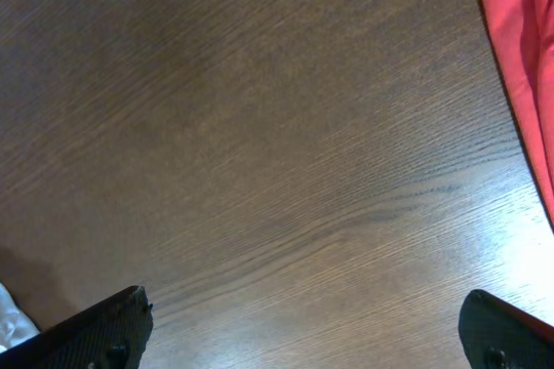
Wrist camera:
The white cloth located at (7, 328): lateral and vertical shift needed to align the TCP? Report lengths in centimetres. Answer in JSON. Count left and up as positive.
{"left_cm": 31.4, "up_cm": -21.3}
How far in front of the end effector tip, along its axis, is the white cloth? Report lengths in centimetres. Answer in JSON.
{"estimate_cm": 17.9}
